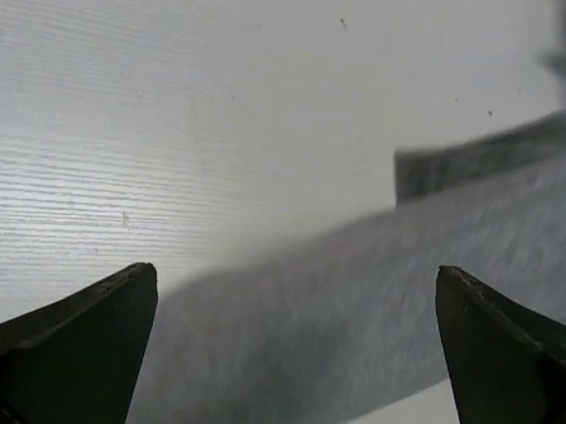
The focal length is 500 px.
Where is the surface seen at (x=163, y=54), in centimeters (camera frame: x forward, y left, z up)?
(34.6, 8.0, 10.7)

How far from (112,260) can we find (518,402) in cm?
26.2

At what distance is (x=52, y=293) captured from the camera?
11.23 inches

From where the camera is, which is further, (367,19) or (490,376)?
(367,19)

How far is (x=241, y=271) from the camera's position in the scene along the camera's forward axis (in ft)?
1.138

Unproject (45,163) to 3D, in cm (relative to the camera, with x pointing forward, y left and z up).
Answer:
(29.5, 13.6, 2.8)

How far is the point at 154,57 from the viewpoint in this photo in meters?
0.342

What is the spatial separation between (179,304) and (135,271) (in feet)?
0.615

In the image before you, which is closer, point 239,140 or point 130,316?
point 130,316

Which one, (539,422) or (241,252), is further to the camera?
(241,252)

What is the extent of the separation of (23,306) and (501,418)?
25.9cm

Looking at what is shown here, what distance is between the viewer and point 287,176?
0.381 metres

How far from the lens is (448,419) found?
423 mm

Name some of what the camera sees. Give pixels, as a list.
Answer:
- grey cloth (487,254)

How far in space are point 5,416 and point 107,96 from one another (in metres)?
0.270

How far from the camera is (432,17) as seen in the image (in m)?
0.509

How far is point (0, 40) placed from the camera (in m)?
0.295

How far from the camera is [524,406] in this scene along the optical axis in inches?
3.28
